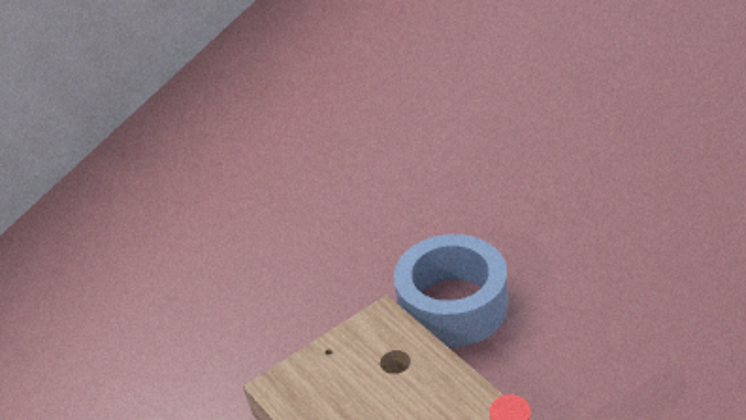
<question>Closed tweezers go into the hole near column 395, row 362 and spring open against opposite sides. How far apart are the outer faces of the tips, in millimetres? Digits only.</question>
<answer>28</answer>
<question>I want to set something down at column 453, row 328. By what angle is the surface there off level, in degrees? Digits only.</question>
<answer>90</answer>
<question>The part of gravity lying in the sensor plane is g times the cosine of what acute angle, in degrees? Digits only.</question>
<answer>40</answer>
